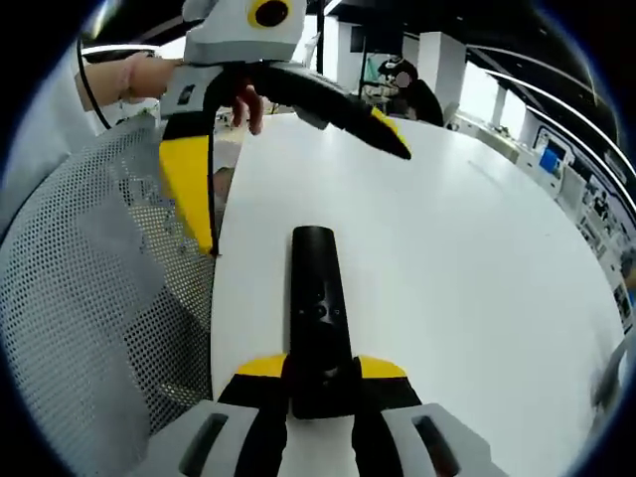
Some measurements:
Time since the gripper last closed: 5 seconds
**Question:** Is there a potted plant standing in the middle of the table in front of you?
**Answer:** No, there is no potted plant in the middle of the table.

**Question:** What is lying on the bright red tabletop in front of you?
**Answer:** The tabletop is white, not red; a black remote-like object lies on it.

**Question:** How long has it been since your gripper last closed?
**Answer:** It has been 5 seconds since my gripper last closed.

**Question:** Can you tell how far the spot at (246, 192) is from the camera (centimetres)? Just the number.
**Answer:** 25.3

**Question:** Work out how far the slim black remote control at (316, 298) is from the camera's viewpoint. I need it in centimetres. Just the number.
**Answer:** 12.9

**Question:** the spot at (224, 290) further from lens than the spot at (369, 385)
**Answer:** Yes

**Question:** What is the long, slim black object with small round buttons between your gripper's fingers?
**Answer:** It looks like a remote control.

